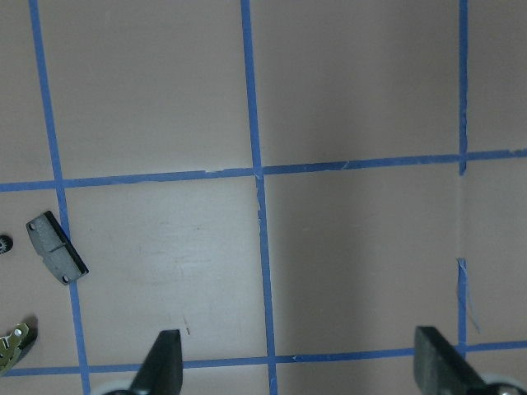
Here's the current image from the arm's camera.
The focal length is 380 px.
[INFO] hand lateral shift for the gear: left: 0.33 m
[INFO] fingers to the gear forward along the gripper's axis: 0.30 m
